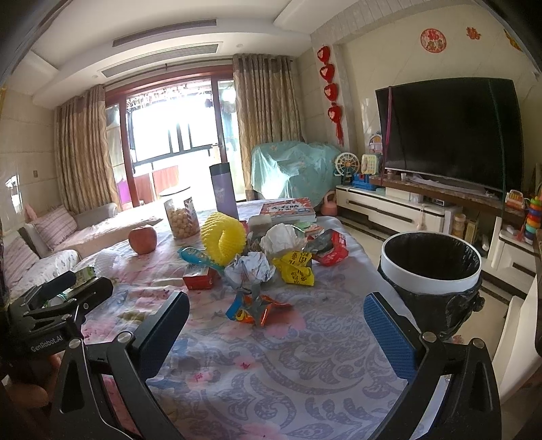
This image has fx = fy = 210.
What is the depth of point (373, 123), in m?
1.579
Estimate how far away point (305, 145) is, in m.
2.112
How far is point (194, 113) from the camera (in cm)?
298.4
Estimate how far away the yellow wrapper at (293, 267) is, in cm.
32.2
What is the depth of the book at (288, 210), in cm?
58.3
